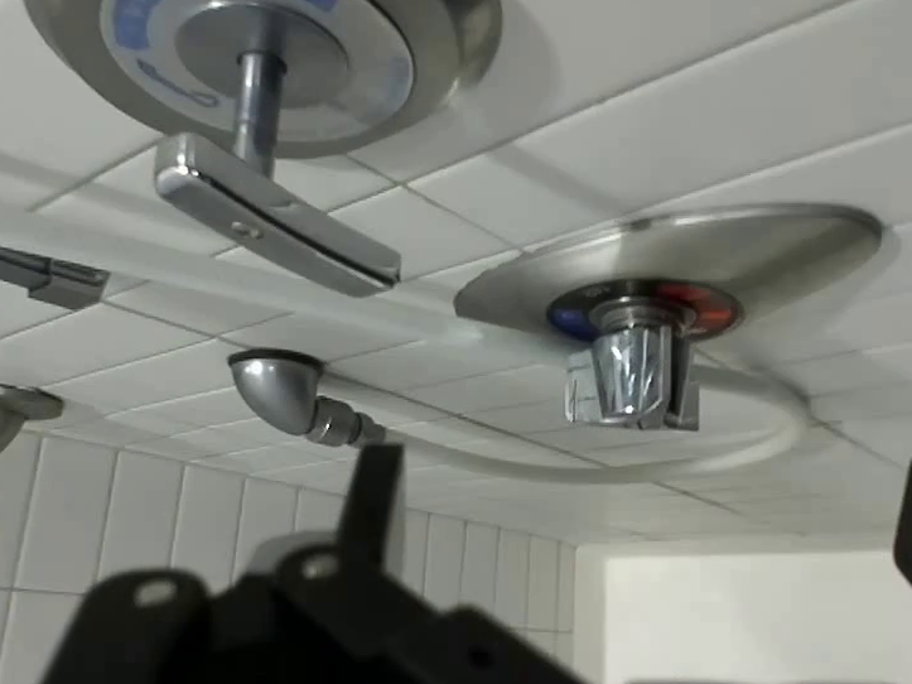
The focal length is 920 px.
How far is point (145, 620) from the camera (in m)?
0.101
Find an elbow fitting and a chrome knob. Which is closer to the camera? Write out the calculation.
Elbow fitting: at (275, 390), depth ≈ 59.1 cm
Chrome knob: at (633, 372), depth ≈ 44.6 cm
Comparison: 44.6 < 59.1
Closer: chrome knob
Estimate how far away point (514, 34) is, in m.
0.272
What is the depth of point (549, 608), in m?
1.474
